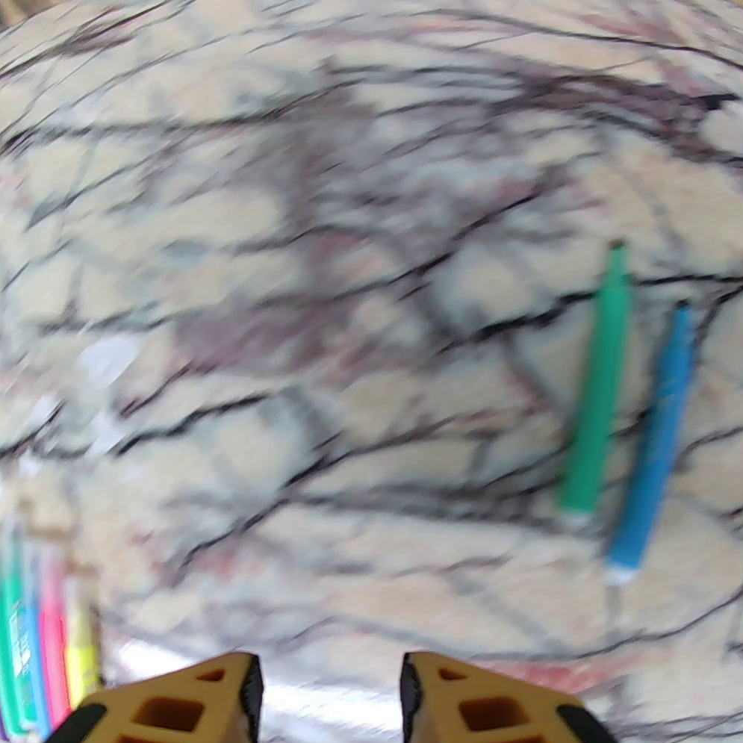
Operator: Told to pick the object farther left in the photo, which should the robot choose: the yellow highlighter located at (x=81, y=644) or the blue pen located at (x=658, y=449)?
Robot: The yellow highlighter
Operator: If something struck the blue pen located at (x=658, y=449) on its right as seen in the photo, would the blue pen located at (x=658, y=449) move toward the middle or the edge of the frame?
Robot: The middle
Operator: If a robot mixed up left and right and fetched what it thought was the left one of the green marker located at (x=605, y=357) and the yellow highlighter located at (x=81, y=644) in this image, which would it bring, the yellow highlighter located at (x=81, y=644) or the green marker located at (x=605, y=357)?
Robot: The green marker
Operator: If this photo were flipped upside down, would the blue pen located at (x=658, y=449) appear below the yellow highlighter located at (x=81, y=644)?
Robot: Yes
